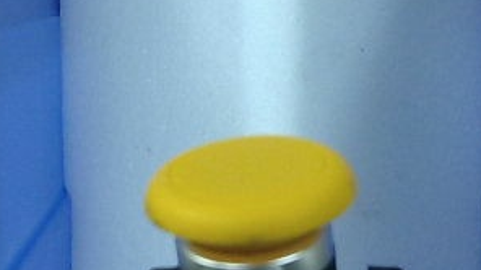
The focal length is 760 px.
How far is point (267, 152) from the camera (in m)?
0.158
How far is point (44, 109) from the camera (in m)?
0.270
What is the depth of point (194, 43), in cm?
29.9
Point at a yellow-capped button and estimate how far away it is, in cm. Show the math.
Location: (242, 197)
Edge pixels: (148, 214), (355, 180)
Size in pixels = √((355 - 148)² + (214 - 180)²) = 210 px
Actual size ≈ 4.2 cm
Distance = focal length × actual size / size in pixels = 760 × 4.2 / 210 = 15.2 cm
